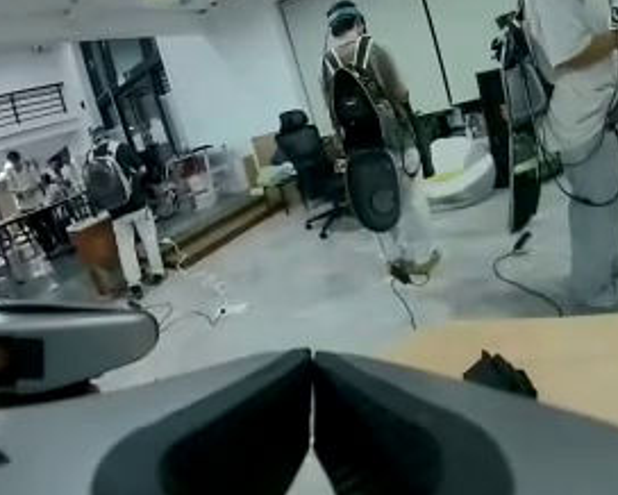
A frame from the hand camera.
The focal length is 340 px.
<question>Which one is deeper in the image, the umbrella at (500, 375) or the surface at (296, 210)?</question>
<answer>the surface at (296, 210)</answer>
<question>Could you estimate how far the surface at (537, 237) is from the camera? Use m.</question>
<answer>approx. 1.94 m</answer>
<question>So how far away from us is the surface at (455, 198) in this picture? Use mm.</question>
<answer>approx. 2746 mm</answer>
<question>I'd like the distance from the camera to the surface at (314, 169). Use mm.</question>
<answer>approx. 3166 mm</answer>
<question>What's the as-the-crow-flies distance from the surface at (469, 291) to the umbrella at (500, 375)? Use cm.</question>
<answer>approx. 122 cm</answer>
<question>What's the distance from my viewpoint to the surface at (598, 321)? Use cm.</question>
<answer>approx. 69 cm</answer>
